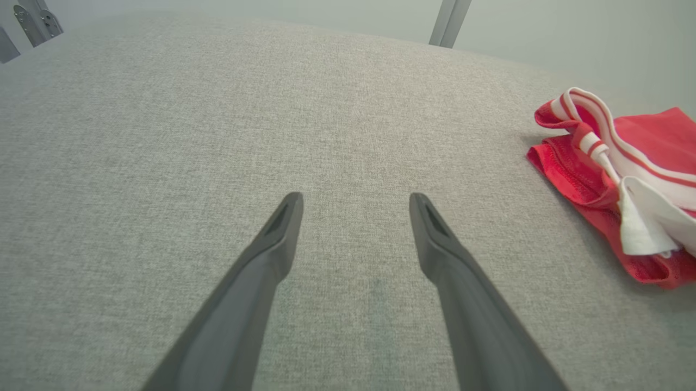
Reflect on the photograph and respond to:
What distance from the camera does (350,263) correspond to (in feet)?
0.458

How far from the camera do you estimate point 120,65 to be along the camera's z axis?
0.218 metres

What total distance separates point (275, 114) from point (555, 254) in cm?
20.9

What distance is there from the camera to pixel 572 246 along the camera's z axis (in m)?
0.165

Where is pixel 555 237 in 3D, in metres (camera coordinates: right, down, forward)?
(0.133, 0.031, 0.168)

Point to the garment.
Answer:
[597,179]

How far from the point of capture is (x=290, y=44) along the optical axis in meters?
0.288

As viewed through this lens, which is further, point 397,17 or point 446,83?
point 397,17

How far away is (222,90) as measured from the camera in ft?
0.689

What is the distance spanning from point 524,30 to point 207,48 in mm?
769

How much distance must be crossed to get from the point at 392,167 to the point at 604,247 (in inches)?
5.86

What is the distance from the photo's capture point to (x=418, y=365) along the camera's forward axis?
120mm

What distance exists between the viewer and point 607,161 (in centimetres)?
17.2

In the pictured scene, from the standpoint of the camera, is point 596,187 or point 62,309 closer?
point 62,309

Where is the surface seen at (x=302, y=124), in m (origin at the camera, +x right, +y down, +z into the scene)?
(-0.033, -0.047, 0.197)

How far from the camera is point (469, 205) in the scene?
0.568 feet

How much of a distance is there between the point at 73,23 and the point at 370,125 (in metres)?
0.820

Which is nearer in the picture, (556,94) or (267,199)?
(267,199)
